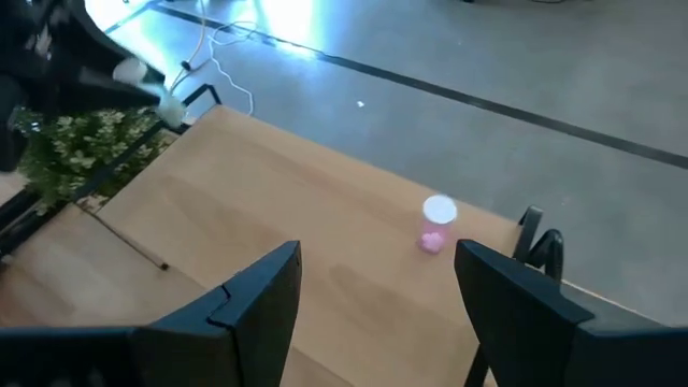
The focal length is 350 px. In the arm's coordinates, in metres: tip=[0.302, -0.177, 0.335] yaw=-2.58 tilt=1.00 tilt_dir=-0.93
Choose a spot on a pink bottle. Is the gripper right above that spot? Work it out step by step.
Pink bottle: at (441, 211)
Going straight down, the gripper lands at: (394, 371)
Error right in the image ≈ 0.045 m
Error up in the image ≈ 0.103 m
Image right, in the arm's axes = (cos(yaw), sin(yaw)) = (cos(-2.58), sin(-2.58)) = (-0.846, -0.533)
Image up, in the arm's axes = (-sin(yaw), cos(yaw)) = (0.533, -0.846)
Move = error right * image right + error up * image up = 0.045 * (-0.846, -0.533) + 0.103 * (0.533, -0.846) = (0.017, -0.111) m
Goal = tip + move = (0.302, -0.177) + (0.017, -0.111) = (0.319, -0.288) m
Distance to move = sqrt(0.017^2 + (-0.111)^2) = 0.112 m
Lined up (within 0.02 m)? 0.112 >= 0.02, so no
